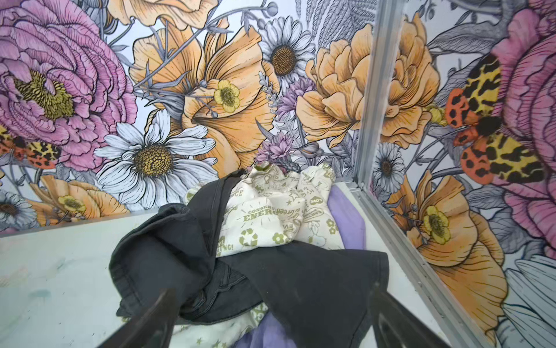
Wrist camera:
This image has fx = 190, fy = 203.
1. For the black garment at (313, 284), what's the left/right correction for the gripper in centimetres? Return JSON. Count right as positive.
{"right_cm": 6.1}
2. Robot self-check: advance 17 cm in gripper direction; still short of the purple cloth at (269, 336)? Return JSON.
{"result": false}
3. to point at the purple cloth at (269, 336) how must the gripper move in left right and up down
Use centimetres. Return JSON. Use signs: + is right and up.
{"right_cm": -0.2, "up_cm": -16.6}
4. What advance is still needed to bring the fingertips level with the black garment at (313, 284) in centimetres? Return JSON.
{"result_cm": 12.4}
